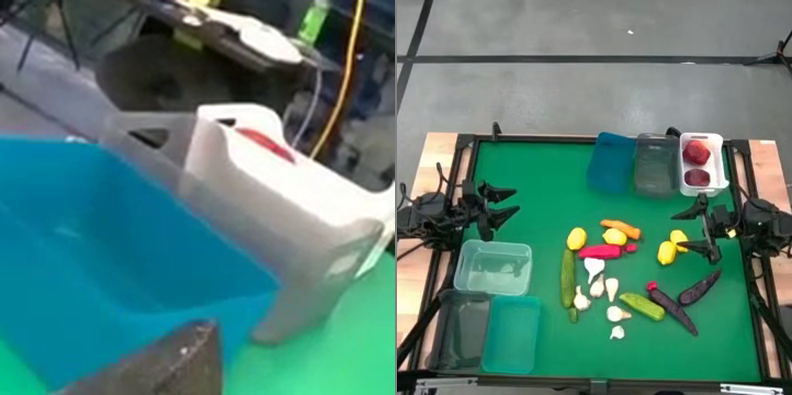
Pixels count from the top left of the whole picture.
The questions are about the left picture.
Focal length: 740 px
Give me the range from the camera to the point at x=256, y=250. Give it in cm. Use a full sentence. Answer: The estimated depth of the point at x=256, y=250 from the camera is 46.9cm.
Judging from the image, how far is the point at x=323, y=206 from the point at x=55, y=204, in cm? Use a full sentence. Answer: The distance of the point at x=323, y=206 from the point at x=55, y=204 is about 20.5cm.
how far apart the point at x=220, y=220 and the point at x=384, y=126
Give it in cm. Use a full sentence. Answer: Between the point at x=220, y=220 and the point at x=384, y=126, the distance is 316.9cm.
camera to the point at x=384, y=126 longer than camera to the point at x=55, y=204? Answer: yes
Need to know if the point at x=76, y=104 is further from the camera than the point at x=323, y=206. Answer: yes
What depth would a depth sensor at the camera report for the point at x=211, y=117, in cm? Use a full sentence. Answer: The estimated depth of the point at x=211, y=117 from the camera is 67.0cm.
